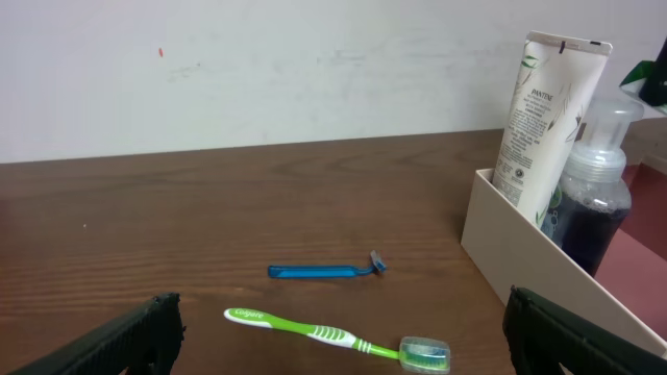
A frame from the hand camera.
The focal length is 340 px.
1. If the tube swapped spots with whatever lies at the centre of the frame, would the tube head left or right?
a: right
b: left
b
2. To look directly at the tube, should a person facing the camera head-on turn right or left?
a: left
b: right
a
